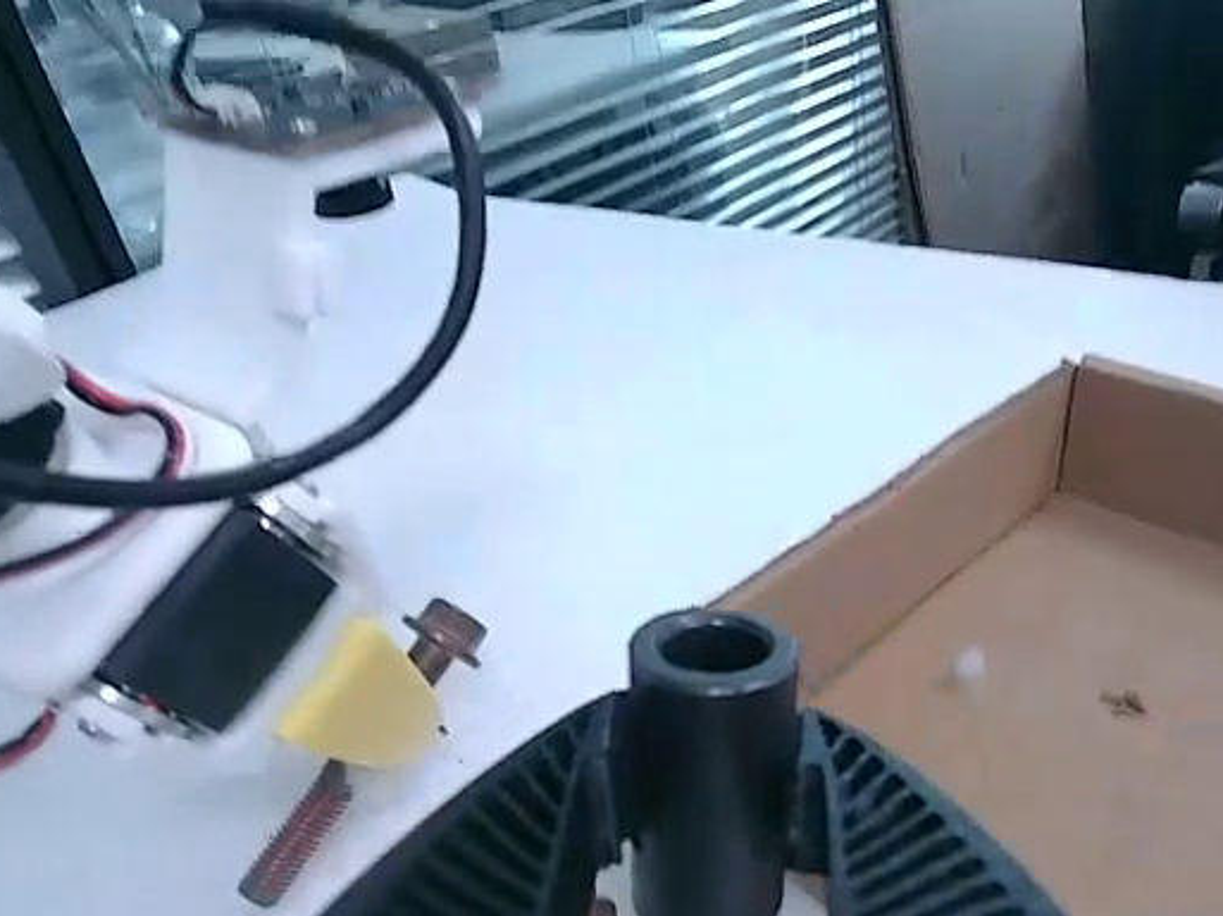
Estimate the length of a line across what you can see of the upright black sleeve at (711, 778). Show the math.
Real size ≈ 2.1 cm
Edge pixels: (607, 771), (795, 784)
Size in the image = √((795 - 607)² + (784 - 771)²) = 188 px
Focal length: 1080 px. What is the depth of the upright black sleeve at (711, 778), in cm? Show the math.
Depth = focal length · real size / size in the image = 1080 · 2.1 / 188 = 12.1 cm
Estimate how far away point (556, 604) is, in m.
0.318
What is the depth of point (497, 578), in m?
0.334
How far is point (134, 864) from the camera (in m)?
0.268
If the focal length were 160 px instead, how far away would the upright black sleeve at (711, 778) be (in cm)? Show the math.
Depth = focal length · real size / size in the image = 160 · 2.1 / 188 = 1.8 cm
